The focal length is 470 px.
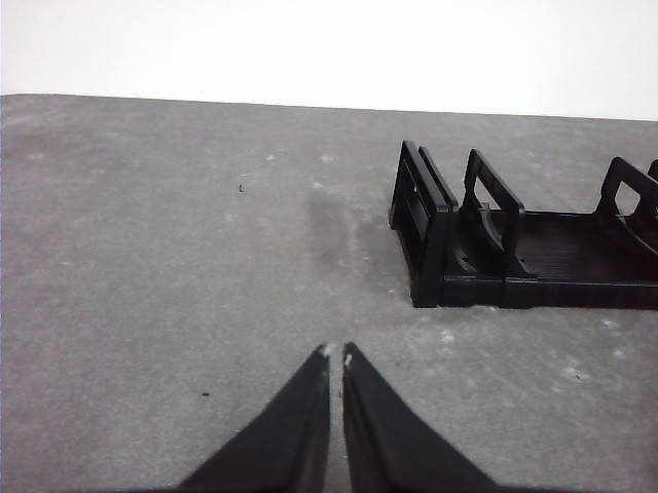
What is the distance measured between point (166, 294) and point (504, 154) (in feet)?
1.503

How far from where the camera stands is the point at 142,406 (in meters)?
0.243

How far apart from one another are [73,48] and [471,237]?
1.958 feet

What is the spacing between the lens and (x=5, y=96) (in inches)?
25.34

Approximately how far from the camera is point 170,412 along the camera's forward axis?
24.1 centimetres

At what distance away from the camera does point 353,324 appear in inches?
12.07

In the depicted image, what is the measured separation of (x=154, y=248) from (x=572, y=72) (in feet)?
2.229

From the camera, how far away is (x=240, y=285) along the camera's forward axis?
0.333m

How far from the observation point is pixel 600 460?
0.772ft

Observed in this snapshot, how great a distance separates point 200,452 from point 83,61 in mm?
626

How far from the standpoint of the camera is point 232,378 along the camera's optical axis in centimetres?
26.2

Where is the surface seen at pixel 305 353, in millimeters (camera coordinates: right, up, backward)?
(-19, -65, -281)

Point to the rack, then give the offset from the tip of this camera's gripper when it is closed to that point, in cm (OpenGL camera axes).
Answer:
(555, 291), offset (15.4, -0.2, -21.0)

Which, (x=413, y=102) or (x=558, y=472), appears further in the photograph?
(x=413, y=102)

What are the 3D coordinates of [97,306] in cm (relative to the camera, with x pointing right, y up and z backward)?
(-15.4, -3.9, -30.3)

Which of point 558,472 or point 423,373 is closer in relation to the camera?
point 558,472

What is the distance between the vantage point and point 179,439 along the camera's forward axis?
0.228 m

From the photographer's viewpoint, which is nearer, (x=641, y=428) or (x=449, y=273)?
(x=641, y=428)
